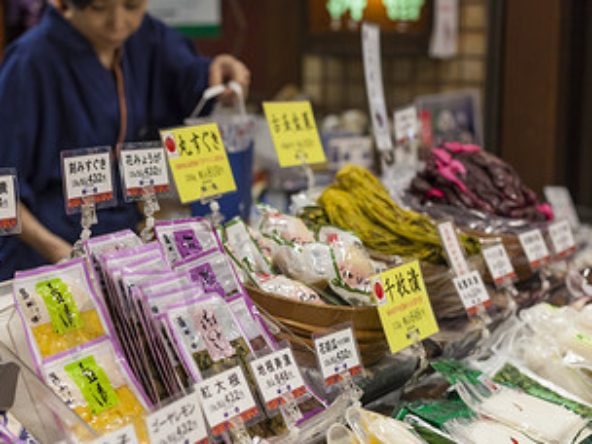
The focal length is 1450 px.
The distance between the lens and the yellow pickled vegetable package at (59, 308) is 7 ft.
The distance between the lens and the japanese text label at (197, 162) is 8 ft.
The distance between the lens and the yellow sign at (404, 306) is 8 ft.
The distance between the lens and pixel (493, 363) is 8 ft.
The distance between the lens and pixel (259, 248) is 8 ft.
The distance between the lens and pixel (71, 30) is 11 ft.
